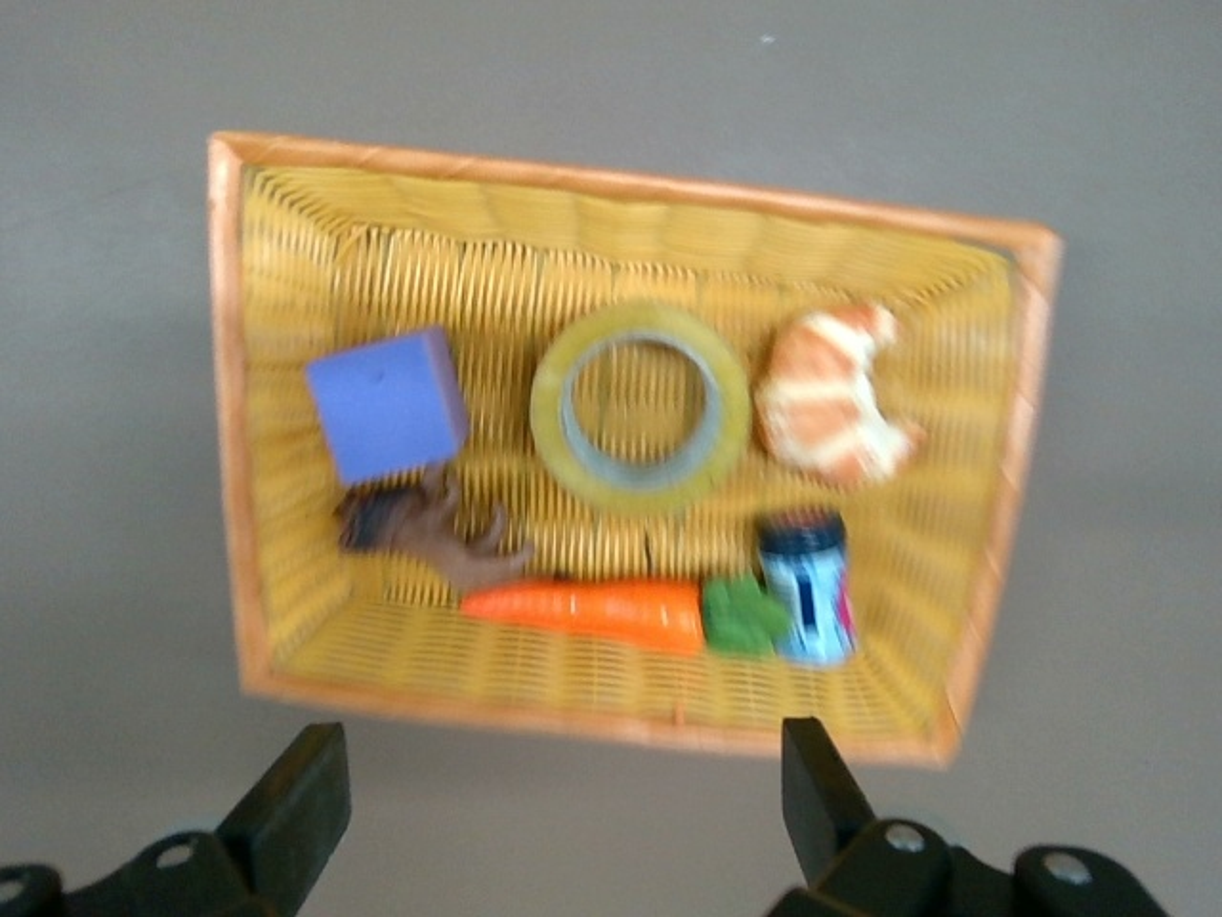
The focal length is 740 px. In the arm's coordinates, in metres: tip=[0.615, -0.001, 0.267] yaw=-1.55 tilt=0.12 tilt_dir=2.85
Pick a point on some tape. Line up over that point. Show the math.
Tape: pixel (617, 486)
Going straight down, the gripper lands at: (606, 471)
Offset right in the image ≈ 0.006 m
Offset up in the image ≈ -0.006 m
Image right, in the arm's axes = (cos(yaw), sin(yaw)) = (cos(-1.55), sin(-1.55)) = (0.021, -1.000)
Image up, in the arm's axes = (-sin(yaw), cos(yaw)) = (1.000, 0.021)
Move = offset right × image right + offset up × image up = 0.006 × (0.021, -1.000) + (-0.006) × (1.000, 0.021) = (-0.006, -0.006) m
Goal = tip + move = (0.615, -0.001) + (-0.006, -0.006) = (0.609, -0.007) m
Distance to move = √((-0.006)² + (-0.006)²) = 0.008 m
Lined up before moving (within 0.02 m)? 0.008 < 0.02, so yes
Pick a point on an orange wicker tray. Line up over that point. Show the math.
Orange wicker tray: pixel (346, 243)
Going straight down, the gripper lands at: (606, 471)
Offset right in the image ≈ -0.139 m
Offset up in the image ≈ 0.121 m
Image right, in the arm's axes = (cos(yaw), sin(yaw)) = (cos(-1.55), sin(-1.55)) = (0.021, -1.000)
Image up, in the arm's axes = (-sin(yaw), cos(yaw)) = (1.000, 0.021)
Move = offset right × image right + offset up × image up = -0.139 × (0.021, -1.000) + 0.121 × (1.000, 0.021) = (0.118, 0.142) m
Goal = tip + move = (0.615, -0.001) + (0.118, 0.142) = (0.733, 0.141) m
Distance to move = √(0.118² + 0.142²) = 0.185 m
Lined up before moving (within 0.02 m)? 0.185 ≥ 0.02, so no
